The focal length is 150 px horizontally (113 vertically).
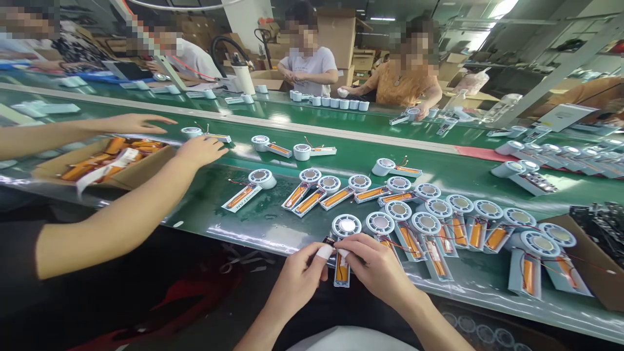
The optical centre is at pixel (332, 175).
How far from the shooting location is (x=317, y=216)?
0.383 m

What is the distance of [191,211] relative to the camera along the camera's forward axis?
386mm

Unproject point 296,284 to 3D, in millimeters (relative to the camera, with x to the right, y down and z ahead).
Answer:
(-49, 198, 211)

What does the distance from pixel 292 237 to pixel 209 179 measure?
0.355 meters

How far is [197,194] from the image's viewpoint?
0.431 meters

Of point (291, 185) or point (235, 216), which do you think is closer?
point (235, 216)

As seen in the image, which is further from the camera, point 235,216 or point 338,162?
point 338,162

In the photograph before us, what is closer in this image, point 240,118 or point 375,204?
point 375,204

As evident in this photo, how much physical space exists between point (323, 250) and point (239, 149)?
1703mm

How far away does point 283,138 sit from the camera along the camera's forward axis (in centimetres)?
69.2

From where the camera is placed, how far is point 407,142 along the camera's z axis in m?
0.655

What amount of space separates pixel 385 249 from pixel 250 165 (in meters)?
0.481

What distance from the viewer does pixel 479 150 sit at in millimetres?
661

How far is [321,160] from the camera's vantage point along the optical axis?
0.582 meters

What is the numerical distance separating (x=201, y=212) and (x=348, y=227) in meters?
0.366

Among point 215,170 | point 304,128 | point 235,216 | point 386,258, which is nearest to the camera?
point 386,258

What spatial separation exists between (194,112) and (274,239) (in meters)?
1.039

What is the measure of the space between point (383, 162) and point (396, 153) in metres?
0.179

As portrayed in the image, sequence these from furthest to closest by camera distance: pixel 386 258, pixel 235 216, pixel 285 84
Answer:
pixel 285 84
pixel 235 216
pixel 386 258

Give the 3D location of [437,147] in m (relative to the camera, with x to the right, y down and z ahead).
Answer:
(0.453, -0.158, 0.668)

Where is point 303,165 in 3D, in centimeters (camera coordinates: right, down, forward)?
(-11.1, -4.9, 57.3)

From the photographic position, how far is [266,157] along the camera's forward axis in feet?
1.957

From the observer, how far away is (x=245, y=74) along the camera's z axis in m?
0.985
